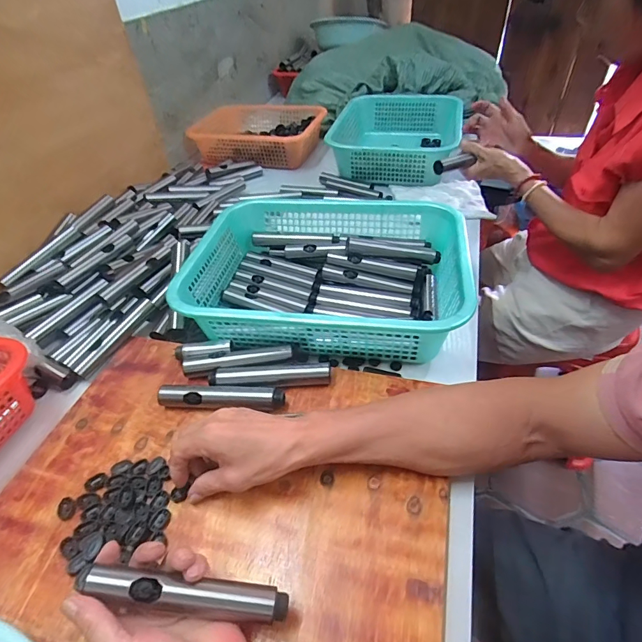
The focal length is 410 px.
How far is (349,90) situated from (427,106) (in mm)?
262

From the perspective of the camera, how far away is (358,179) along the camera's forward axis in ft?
3.09

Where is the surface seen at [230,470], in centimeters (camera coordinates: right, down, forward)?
(-8.4, 13.9, 37.7)

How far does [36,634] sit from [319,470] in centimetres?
27.1

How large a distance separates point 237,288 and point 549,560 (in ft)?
1.78

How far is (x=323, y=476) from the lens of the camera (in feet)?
1.38

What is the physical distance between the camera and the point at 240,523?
0.40 m

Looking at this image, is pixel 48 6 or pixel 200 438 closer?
pixel 200 438

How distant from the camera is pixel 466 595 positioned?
372 millimetres

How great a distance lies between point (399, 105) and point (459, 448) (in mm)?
1001

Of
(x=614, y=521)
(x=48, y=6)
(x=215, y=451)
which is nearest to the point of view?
(x=215, y=451)

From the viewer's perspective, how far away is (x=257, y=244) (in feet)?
2.33

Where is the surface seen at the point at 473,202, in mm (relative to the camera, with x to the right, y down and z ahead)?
(318, -246, 845)

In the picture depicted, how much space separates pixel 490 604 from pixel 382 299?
400 mm

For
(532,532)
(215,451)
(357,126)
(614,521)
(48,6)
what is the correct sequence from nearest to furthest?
(215,451)
(532,532)
(48,6)
(614,521)
(357,126)

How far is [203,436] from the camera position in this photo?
376 millimetres

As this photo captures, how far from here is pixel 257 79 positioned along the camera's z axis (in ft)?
4.45

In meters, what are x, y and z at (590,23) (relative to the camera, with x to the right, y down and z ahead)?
(0.387, -0.427, 0.582)

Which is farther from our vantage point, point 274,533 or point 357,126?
point 357,126

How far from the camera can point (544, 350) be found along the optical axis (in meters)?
0.84

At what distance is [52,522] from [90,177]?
0.66 m

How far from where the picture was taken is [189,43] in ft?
3.36

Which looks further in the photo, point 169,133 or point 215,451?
point 169,133
